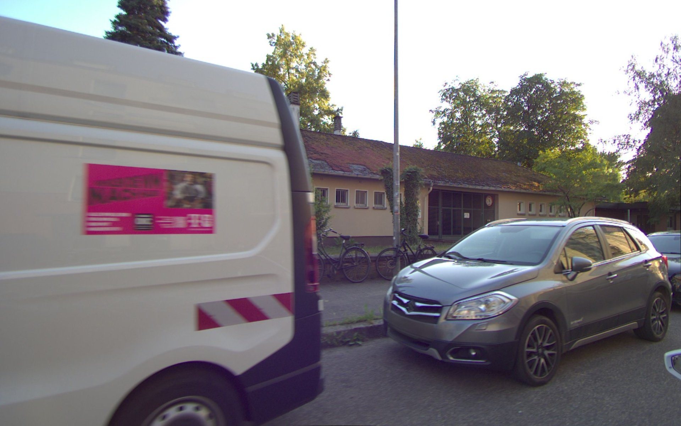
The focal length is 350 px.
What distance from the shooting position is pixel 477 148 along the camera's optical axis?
34.2m

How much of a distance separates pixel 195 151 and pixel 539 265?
3334mm

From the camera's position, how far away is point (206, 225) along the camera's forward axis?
6.43 feet

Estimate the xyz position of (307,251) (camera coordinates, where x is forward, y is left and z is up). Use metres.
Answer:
(2.28, 0.23, -0.22)

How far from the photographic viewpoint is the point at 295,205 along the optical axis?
2.21 metres

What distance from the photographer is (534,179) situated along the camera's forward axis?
2590 centimetres

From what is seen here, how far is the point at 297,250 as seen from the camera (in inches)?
88.8

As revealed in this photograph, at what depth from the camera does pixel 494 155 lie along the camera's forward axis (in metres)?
34.0

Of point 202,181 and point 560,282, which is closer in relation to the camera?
point 202,181

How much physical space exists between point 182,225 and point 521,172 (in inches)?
1143

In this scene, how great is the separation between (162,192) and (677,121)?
27.6 metres

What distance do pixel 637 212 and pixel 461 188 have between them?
105 feet

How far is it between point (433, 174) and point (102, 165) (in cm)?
1896

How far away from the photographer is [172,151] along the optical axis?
1898 mm

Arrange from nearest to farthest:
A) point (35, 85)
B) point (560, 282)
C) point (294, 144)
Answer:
1. point (35, 85)
2. point (294, 144)
3. point (560, 282)

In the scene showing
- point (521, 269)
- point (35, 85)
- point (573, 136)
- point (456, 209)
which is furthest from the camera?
point (573, 136)

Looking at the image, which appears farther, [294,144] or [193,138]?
[294,144]

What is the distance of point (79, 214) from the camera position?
5.41ft

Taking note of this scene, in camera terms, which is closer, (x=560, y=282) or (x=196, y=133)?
(x=196, y=133)

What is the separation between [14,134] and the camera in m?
1.57

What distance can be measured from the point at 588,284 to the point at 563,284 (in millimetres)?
450

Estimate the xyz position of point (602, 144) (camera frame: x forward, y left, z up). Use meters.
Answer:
(25.65, -19.03, 5.03)

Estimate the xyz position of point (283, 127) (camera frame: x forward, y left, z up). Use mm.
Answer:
(2278, 391, 553)
